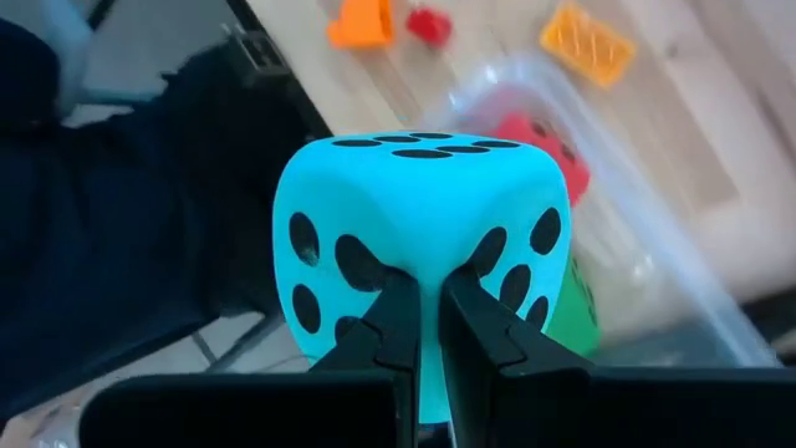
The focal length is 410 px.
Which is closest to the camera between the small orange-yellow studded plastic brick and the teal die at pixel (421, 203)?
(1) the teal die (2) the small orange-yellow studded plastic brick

(1) the teal die

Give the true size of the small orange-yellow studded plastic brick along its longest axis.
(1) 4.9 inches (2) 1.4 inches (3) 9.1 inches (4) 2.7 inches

(4) 2.7 inches

